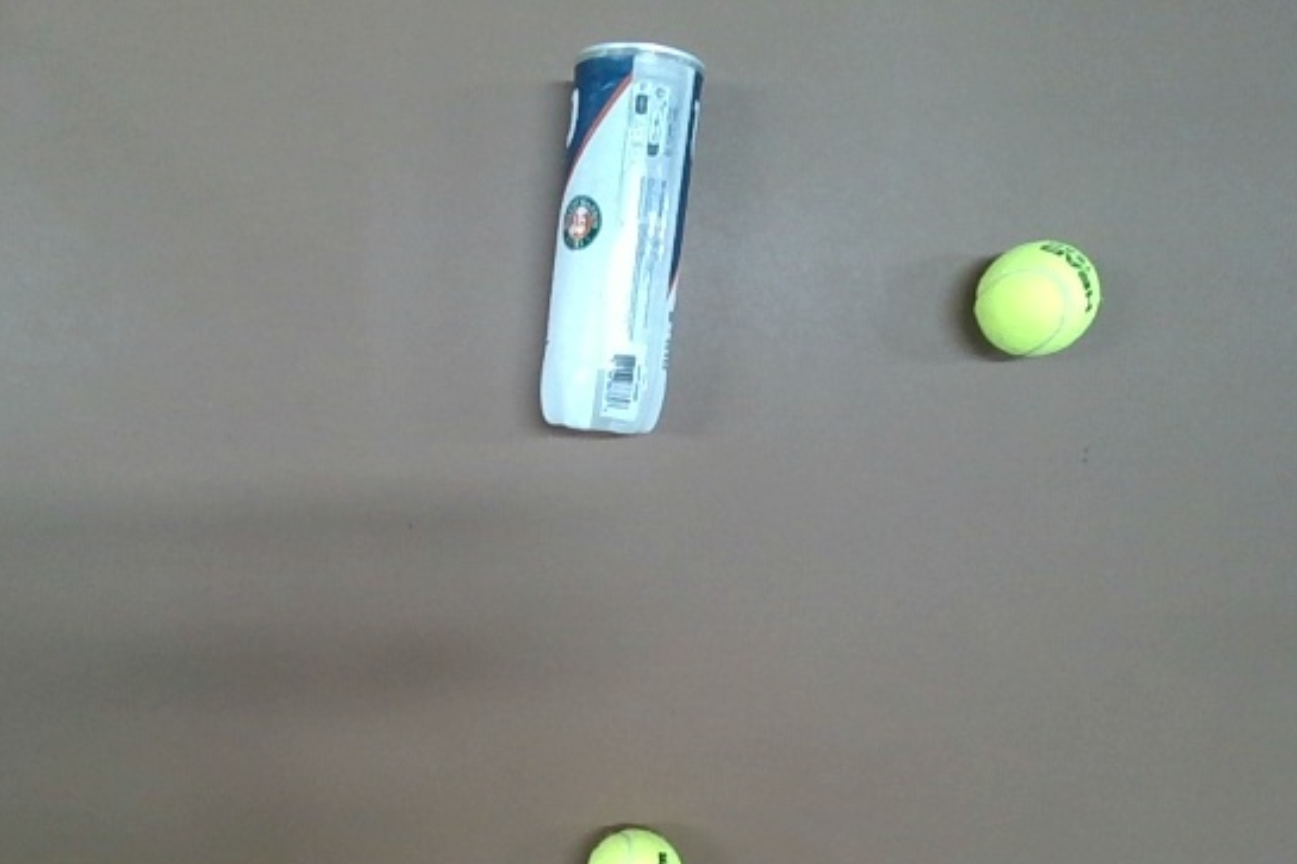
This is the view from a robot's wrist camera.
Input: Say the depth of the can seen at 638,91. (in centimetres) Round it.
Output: The depth is 49 centimetres.
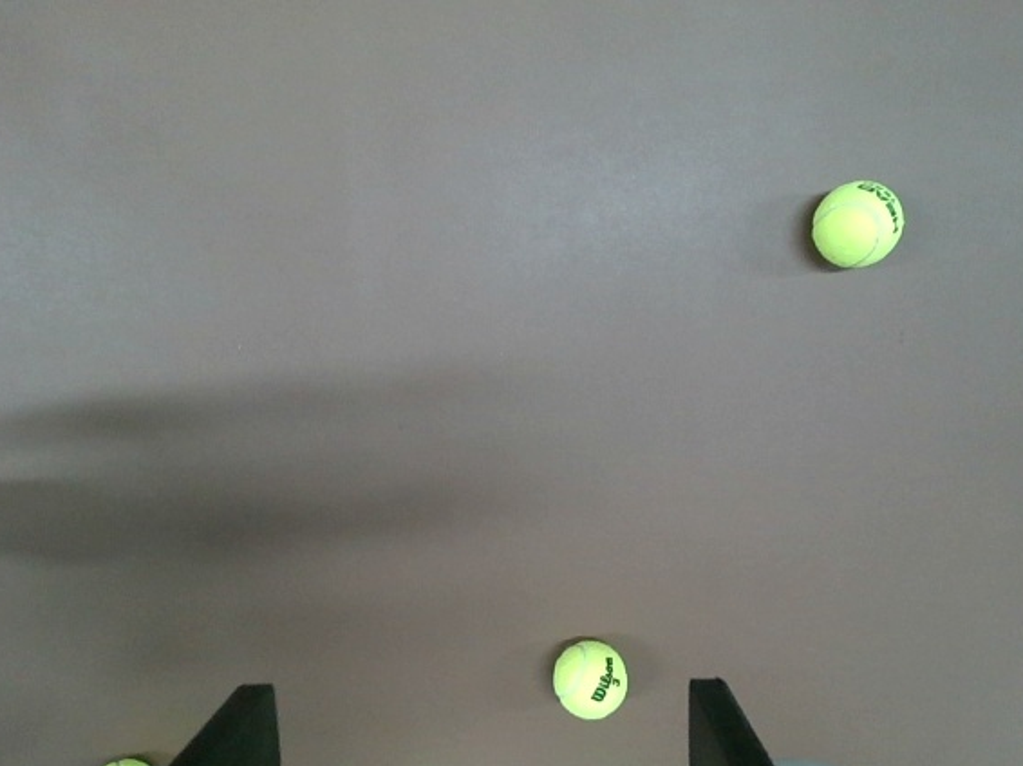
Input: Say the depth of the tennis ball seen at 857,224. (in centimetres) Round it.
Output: The depth is 53 centimetres.
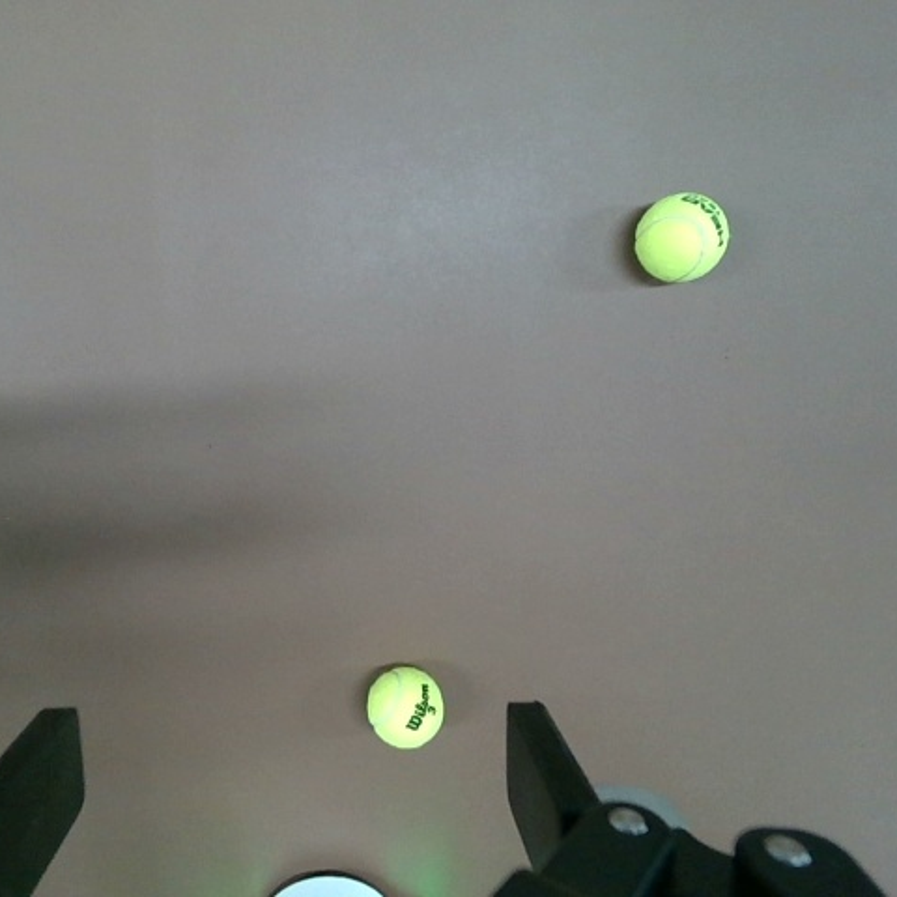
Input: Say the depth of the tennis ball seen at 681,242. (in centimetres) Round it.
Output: The depth is 53 centimetres.
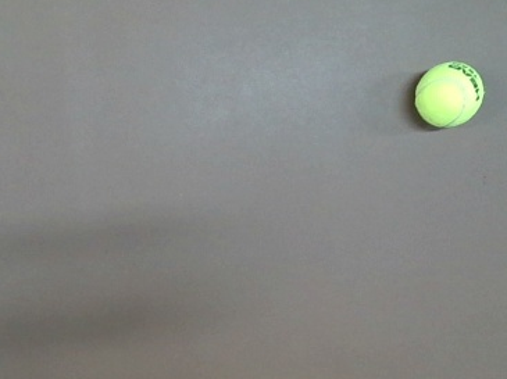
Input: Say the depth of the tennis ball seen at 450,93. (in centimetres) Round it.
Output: The depth is 53 centimetres.
